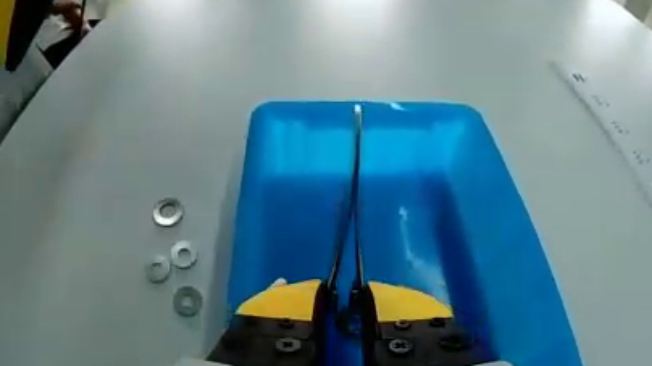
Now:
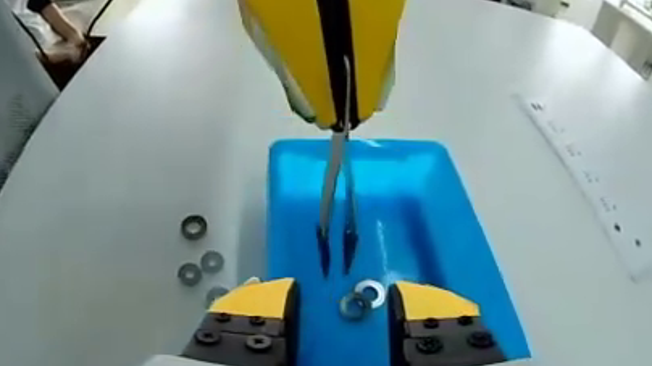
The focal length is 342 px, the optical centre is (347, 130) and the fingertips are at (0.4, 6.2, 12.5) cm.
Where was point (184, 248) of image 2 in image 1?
[157, 236]
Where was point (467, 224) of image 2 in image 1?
[510, 209]
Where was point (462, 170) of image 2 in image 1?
[500, 141]
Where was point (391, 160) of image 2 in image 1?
[413, 129]
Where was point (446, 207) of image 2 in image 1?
[482, 186]
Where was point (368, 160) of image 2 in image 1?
[385, 129]
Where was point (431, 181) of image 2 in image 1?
[463, 154]
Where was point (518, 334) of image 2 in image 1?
[568, 338]
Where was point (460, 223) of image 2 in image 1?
[502, 207]
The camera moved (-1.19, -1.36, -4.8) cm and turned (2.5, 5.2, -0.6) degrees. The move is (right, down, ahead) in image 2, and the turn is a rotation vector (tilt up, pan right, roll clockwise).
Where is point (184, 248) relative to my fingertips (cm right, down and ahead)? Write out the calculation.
In image 1: (157, 236)
Lens distortion: noticeable, but triangulation still works here
With the camera's turn undone = (157, 236) rotated by (-2.5, -5.2, 0.6) degrees = (109, 257)
Parallax in x = 109 − 184 = -75 px
Pixels from centre = 109 − 347 = -238 px
Depth = (focal length × move right − pixels from centre × move ahead) ÷ parallax = (342 × (-1.19) − (-238) × (-4.8)) ÷ (-75) = (-406.98 − 1142.4) ÷ (-75) = -1549.38 ÷ (-75) = 20.7 cm
Right of the camera ≈ -11.2 cm
Down from the camera ≈ 8.2 cm
Offset = (right, down, depth) − fingertips = (-11.2, 8.2, 20.7) − (0.4, 6.2, 12.5) = (-11.6, 2.0, 8.2) cm
Is that point where the fingertips would close? no
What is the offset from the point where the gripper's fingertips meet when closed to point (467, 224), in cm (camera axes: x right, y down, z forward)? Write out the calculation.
In image 1: (510, 209)
Lens distortion: too large to triangulate
Estimated depth ≈ 19.4 cm
Right of the camera ≈ 7.3 cm
Down from the camera ≈ 5.8 cm
Offset = (right, down, depth) − fingertips = (7.3, 5.8, 19.4) − (0.4, 6.2, 12.5) = (6.9, -0.4, 6.9) cm
Is that point where the fingertips would close? no
